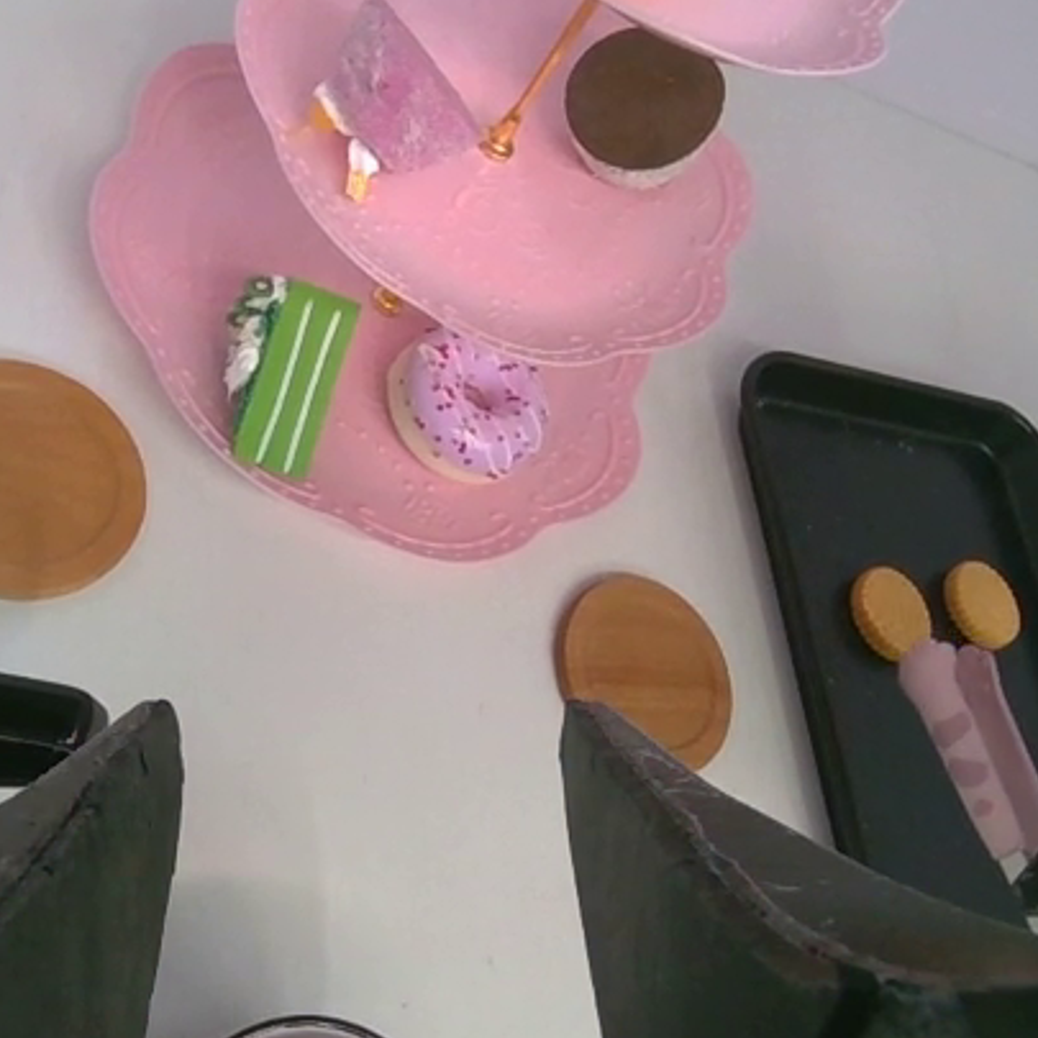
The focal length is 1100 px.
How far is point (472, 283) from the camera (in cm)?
37.2
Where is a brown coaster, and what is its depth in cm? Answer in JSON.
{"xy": [11, 460], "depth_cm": 38.1}
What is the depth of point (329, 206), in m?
0.349
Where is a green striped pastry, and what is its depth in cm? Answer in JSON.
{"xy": [290, 319], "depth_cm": 40.4}
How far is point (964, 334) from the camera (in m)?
0.697
